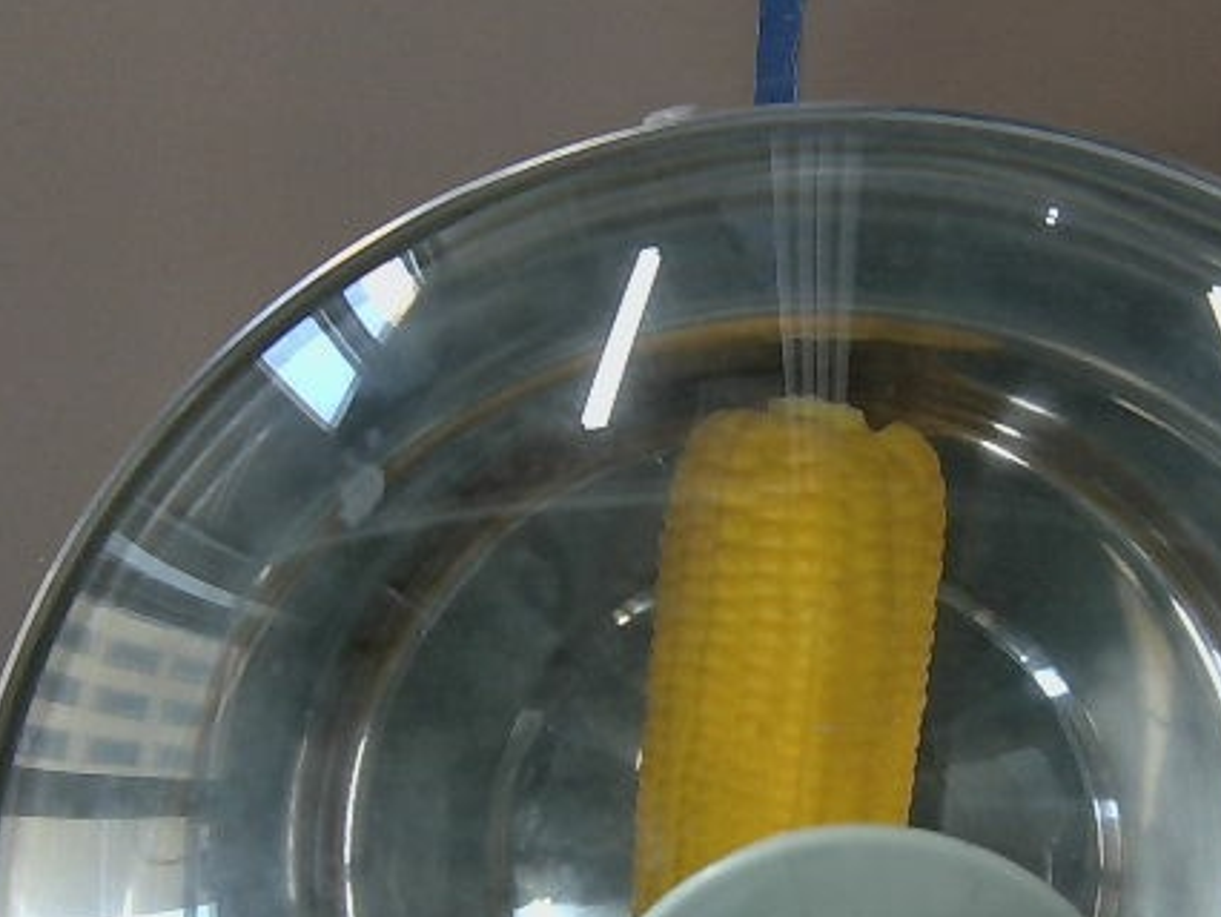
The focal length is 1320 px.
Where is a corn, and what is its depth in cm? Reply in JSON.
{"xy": [806, 514], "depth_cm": 22.1}
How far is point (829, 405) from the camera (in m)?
0.225
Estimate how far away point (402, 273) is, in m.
0.191
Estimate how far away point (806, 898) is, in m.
0.151
